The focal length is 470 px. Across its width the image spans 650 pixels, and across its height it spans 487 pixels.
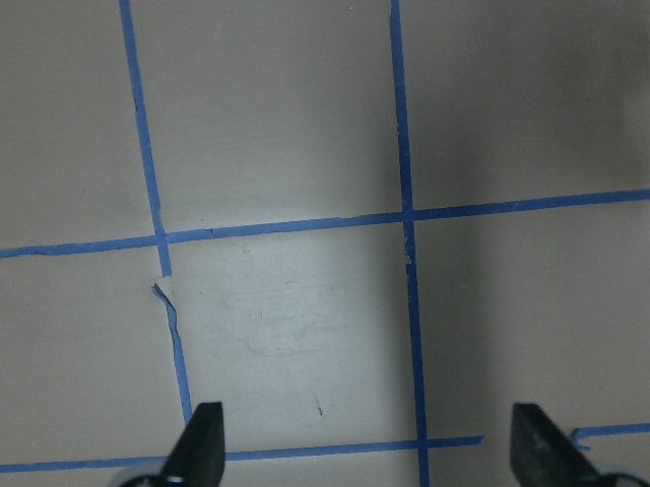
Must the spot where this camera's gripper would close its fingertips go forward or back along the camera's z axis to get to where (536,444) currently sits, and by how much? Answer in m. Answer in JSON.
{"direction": "back", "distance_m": 0.034}

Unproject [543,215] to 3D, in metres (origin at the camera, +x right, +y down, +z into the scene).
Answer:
(0.202, -0.026, 0.443)

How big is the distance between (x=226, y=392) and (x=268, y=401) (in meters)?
0.044

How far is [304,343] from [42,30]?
382 millimetres

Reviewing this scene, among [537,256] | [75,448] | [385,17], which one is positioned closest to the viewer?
[385,17]

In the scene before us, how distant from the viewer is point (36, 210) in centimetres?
45.7

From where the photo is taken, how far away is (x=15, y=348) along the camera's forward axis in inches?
19.05

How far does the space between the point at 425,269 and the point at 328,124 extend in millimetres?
166

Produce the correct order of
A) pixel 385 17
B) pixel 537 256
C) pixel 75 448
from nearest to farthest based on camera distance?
pixel 385 17, pixel 537 256, pixel 75 448

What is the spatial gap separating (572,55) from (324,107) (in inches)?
8.87

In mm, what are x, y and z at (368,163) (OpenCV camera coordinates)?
(36, -74, 439)

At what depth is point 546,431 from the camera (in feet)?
0.411

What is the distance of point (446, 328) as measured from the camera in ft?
1.525

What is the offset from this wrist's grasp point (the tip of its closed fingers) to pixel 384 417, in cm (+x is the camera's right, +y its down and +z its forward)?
(4.5, 12.2, 32.3)

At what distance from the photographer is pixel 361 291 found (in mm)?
461

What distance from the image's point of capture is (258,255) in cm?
45.8

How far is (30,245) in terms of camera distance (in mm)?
464

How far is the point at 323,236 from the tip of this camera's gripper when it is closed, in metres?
0.300

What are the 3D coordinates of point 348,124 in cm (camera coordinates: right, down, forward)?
(1.8, -10.9, 43.3)

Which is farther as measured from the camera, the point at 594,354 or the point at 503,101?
the point at 594,354

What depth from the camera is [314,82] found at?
0.428 m

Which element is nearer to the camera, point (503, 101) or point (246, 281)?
point (503, 101)

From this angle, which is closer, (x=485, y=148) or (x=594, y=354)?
(x=485, y=148)

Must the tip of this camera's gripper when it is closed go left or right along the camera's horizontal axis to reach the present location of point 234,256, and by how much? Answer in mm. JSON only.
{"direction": "left", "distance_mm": 105}

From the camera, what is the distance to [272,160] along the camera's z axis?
44.2cm

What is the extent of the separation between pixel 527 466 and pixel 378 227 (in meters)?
0.326

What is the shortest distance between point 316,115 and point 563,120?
22.5 cm
